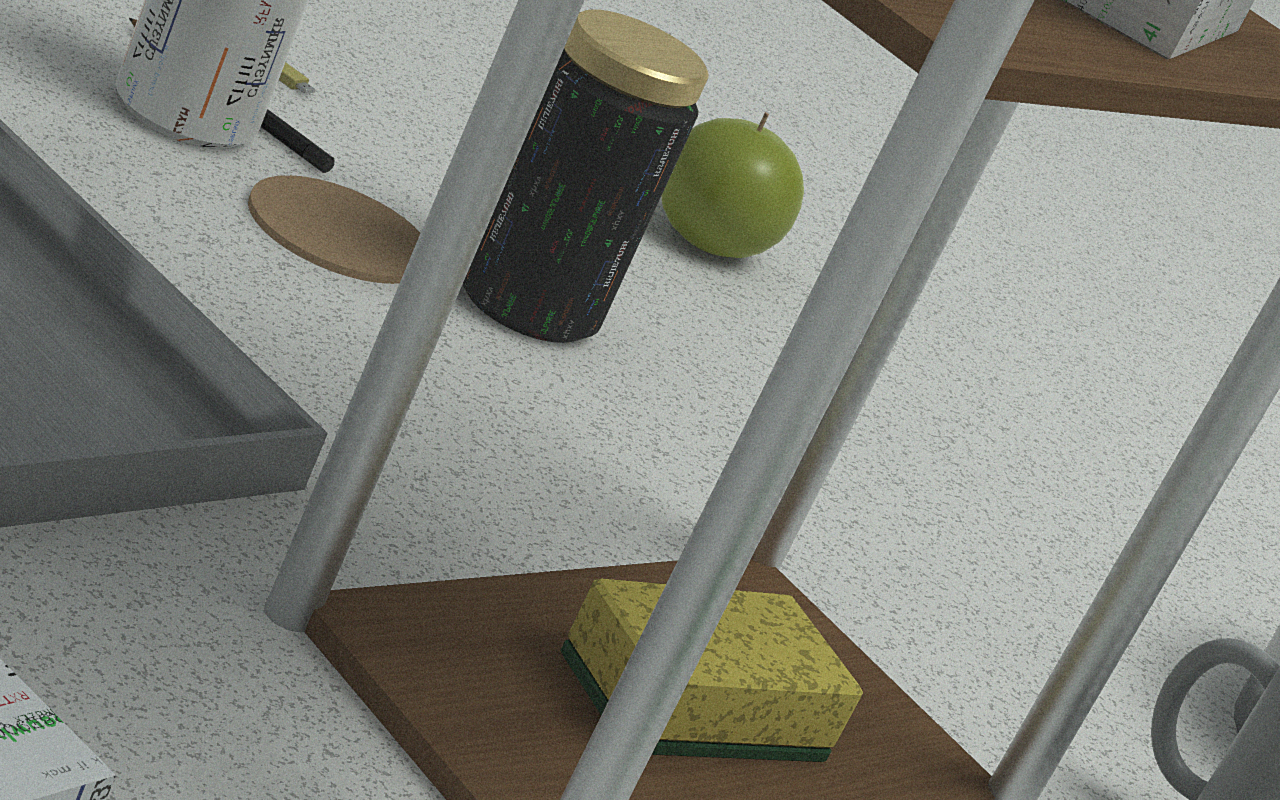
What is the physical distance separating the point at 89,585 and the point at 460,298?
0.35 m

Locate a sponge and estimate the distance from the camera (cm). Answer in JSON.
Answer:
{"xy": [737, 680], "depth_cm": 94.6}

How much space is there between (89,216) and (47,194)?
0.03 metres

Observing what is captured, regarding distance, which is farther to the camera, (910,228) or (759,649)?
(759,649)

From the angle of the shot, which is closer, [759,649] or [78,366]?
[759,649]

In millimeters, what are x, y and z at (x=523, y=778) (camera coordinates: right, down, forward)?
(-39, 127, 902)

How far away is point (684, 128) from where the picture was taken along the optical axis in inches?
47.10

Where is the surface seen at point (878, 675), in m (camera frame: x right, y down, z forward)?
(0.095, 0.109, 1.066)

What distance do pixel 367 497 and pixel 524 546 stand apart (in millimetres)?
148

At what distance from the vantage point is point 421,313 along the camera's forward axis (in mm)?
887

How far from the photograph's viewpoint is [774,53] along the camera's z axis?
1.76 meters

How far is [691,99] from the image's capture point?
119.2 centimetres

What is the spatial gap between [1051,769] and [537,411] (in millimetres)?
286

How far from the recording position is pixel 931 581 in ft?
3.88

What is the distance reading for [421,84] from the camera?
1452mm

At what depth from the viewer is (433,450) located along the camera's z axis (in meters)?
1.10

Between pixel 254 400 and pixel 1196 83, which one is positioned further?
pixel 254 400

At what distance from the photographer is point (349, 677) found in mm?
927
